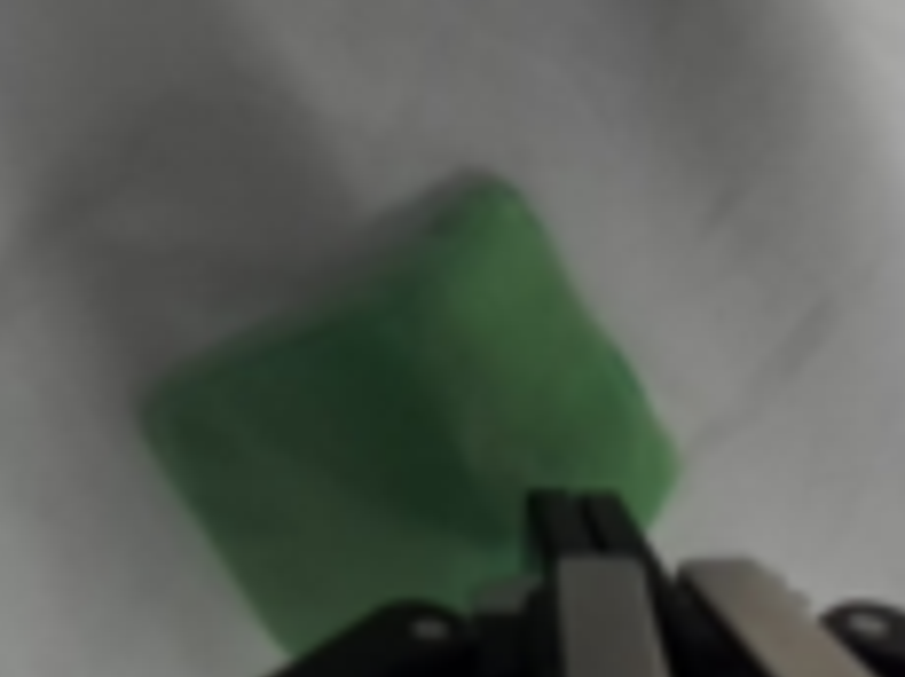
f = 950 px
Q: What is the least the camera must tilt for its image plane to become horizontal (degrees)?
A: 11
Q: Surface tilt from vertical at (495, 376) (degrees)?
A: 73
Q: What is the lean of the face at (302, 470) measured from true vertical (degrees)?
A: 74
